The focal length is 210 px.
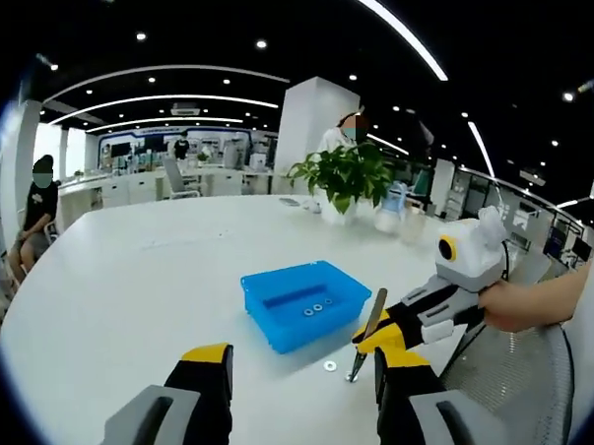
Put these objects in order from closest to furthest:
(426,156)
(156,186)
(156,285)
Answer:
(156,285) < (426,156) < (156,186)

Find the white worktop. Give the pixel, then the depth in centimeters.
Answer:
(156,286), 31.1 centimeters

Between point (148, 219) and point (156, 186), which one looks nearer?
point (148, 219)

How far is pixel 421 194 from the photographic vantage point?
159.6 cm

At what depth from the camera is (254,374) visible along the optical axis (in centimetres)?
18.9

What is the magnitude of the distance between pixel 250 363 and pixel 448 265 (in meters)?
0.25

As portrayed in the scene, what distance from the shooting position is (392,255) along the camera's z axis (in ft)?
1.92

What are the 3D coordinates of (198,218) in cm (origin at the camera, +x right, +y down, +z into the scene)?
(-36.0, -2.4, 70.2)

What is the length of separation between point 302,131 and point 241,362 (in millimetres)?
3210

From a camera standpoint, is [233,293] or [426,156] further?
[426,156]

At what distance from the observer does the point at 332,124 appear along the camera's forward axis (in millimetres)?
3022

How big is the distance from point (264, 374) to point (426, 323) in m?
0.18

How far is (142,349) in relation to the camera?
0.18 metres

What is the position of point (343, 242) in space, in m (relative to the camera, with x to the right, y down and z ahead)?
(0.145, 0.062, 0.637)

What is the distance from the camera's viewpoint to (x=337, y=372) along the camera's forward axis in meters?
0.20

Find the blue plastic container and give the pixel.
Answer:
(286, 331)

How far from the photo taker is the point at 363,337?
183 millimetres

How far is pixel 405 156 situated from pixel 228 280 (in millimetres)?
5459

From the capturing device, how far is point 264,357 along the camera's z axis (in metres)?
0.22
